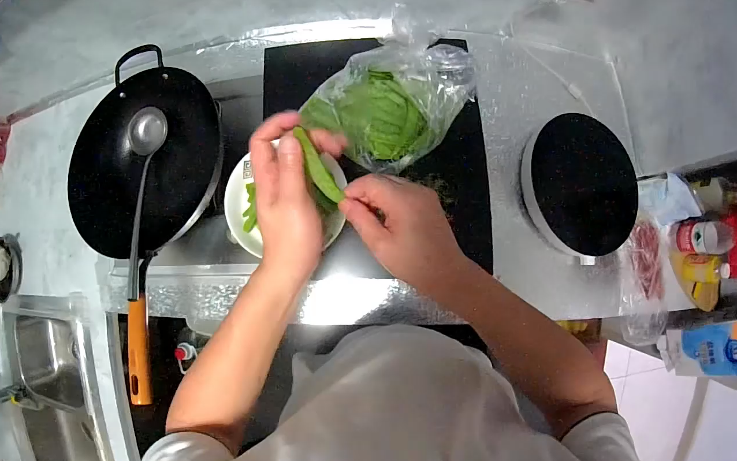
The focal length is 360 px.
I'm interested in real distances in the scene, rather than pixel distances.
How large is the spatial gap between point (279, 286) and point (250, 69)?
54.4cm

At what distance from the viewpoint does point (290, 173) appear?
0.943 feet

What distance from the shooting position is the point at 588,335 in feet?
4.16

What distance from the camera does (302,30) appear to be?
2.061 ft

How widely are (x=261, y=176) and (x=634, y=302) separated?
2.456 ft

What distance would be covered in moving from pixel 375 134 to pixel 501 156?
26.4cm

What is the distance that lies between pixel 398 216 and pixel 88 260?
0.72 metres

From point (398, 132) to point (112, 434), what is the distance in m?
0.90

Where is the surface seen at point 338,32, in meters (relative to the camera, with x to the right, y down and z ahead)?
(-0.047, -0.400, 0.637)

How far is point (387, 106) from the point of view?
1.653 feet

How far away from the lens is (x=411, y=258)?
299 mm

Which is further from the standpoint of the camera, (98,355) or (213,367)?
(98,355)

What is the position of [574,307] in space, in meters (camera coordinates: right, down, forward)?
(0.417, 0.139, 0.612)

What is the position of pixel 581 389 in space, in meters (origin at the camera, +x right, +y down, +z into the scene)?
(0.220, 0.148, 0.283)

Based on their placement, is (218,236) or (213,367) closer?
(213,367)

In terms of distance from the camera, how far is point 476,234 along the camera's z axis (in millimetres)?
523

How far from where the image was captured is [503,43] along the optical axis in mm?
635

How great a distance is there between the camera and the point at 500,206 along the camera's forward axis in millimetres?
634

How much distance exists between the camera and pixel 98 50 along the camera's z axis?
533mm

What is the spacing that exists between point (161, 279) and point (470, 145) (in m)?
0.62
